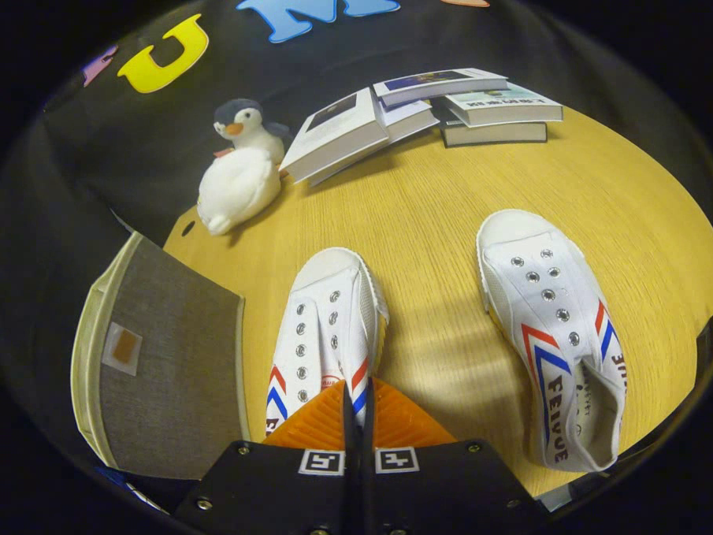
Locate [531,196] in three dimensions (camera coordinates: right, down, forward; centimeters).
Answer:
(18.7, -9.1, 22.3)

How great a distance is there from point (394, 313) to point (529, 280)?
0.387 feet

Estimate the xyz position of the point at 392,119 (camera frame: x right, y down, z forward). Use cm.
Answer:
(5.3, -25.7, 32.7)

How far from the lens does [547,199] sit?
212 millimetres

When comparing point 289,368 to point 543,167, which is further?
point 543,167

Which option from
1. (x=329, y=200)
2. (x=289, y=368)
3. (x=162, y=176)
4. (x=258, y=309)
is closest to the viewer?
(x=289, y=368)

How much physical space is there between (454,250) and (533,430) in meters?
0.192

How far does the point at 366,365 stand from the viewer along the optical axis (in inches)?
5.22

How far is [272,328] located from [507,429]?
0.258 m

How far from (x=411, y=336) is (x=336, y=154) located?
0.281 metres

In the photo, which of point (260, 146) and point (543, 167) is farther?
point (260, 146)

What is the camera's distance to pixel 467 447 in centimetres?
6.2

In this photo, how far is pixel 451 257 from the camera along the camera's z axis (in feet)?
0.749

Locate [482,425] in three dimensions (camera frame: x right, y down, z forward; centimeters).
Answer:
(9.1, 12.8, 13.5)

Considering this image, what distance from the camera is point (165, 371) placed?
16.5 centimetres

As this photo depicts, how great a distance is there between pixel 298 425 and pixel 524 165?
36.7 centimetres

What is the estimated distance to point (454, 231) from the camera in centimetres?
24.3

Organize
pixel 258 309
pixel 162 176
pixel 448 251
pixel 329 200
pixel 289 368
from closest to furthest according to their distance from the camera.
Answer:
pixel 289 368 → pixel 448 251 → pixel 258 309 → pixel 329 200 → pixel 162 176

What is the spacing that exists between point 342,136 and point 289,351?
295 mm

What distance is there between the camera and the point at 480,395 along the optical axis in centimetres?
15.0

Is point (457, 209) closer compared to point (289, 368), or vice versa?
point (289, 368)

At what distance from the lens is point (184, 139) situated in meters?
0.578

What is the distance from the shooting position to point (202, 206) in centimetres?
39.0
